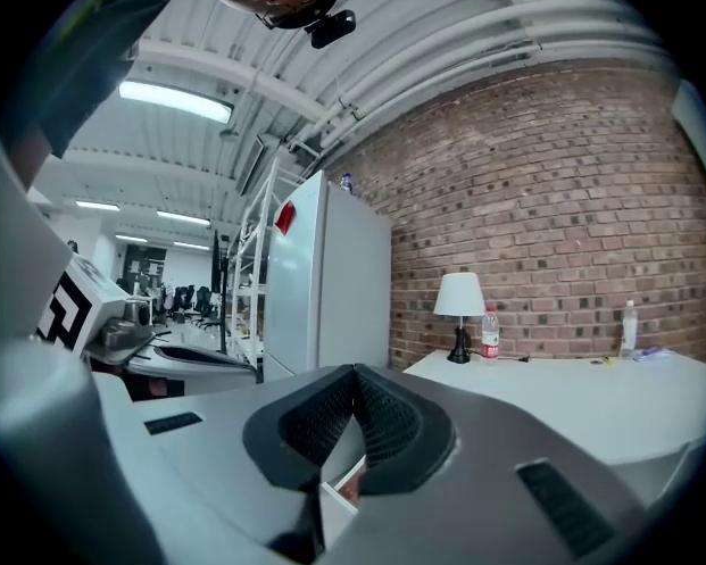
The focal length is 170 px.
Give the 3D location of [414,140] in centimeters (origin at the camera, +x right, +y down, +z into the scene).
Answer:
(44.4, -103.4, 99.3)

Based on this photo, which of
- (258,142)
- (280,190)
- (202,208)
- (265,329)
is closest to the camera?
(265,329)

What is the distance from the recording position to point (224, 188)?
2.243 metres

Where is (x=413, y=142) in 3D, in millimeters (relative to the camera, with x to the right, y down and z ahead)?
(433, -1013, 998)

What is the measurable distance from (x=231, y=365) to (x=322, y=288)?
1.691ft

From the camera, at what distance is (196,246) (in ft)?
11.561

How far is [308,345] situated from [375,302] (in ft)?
1.381

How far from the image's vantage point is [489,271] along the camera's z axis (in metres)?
0.672

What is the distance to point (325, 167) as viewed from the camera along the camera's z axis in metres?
1.821

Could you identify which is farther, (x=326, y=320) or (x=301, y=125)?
(x=301, y=125)

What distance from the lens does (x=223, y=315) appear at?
6.395 ft

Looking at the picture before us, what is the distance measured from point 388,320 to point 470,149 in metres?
1.117

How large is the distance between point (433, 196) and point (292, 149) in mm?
1594

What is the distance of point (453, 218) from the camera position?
81.0cm

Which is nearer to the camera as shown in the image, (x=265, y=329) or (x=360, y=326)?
(x=360, y=326)

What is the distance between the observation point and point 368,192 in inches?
50.16

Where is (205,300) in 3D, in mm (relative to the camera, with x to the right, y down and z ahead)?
(-3918, 484, 3723)

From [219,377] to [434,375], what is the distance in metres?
0.597

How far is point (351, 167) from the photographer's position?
1.465 m

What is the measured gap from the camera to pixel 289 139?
5.316 feet

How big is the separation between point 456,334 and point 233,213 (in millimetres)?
4460

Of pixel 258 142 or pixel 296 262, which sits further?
pixel 258 142

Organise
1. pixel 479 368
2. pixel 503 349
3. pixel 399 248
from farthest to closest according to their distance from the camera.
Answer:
pixel 399 248, pixel 503 349, pixel 479 368
